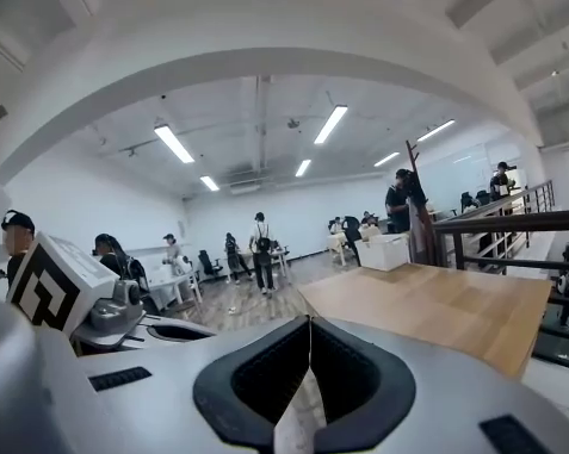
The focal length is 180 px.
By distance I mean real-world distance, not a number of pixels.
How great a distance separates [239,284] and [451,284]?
15.589 feet

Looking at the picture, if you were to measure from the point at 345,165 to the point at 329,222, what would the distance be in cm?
197.4

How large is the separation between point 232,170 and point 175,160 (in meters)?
1.582

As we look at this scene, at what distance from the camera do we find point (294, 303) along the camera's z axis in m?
2.744

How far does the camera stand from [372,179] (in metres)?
5.427

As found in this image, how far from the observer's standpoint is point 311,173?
5429mm

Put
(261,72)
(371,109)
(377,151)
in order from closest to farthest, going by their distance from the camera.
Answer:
(261,72)
(371,109)
(377,151)

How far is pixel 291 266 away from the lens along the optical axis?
5269mm

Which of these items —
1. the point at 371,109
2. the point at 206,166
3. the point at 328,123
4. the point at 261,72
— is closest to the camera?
the point at 261,72

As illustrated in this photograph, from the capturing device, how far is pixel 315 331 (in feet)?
0.313

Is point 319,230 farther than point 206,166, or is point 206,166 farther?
point 319,230

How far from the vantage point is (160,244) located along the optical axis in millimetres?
3945

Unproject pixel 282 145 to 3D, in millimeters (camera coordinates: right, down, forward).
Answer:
(-93, -2025, 4292)

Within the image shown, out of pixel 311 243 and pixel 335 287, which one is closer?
pixel 335 287

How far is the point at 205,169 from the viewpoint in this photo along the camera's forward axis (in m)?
4.384

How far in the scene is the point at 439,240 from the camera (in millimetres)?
908

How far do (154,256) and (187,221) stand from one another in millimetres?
1933

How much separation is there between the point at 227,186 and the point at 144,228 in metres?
2.595

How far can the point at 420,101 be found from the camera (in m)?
2.761

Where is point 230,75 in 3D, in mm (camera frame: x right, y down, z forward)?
(-338, -873, 864)

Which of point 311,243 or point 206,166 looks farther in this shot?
point 311,243

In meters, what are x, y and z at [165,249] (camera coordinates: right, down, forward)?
(-2.967, 0.544, 4.128)

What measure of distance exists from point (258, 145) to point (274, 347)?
4359 millimetres
